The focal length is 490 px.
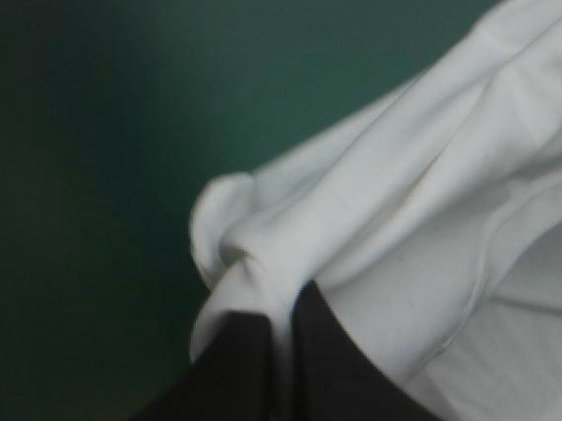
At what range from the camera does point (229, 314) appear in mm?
100

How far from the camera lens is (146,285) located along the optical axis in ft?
1.261

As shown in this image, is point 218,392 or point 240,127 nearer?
point 218,392

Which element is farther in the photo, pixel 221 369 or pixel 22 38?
pixel 22 38

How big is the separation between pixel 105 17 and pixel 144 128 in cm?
10.9

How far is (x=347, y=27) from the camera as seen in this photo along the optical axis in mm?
404

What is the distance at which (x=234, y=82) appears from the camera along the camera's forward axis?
40.5 centimetres

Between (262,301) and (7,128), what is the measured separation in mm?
394

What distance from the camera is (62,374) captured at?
0.373 meters

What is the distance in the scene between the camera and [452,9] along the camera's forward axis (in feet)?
1.313

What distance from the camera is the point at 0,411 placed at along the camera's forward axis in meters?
0.372

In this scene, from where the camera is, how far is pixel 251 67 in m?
0.406

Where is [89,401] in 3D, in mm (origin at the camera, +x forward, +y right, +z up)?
(368, -141, -140)

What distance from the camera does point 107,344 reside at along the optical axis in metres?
0.377

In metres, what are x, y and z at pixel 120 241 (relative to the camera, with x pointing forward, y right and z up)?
(0.391, -0.128, -0.025)

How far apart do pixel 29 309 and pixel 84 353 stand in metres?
0.058

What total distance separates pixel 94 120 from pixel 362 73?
0.746 ft

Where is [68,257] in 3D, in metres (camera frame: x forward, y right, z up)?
(0.391, -0.169, -0.037)

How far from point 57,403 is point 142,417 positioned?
1.169 ft

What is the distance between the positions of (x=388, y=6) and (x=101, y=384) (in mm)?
376
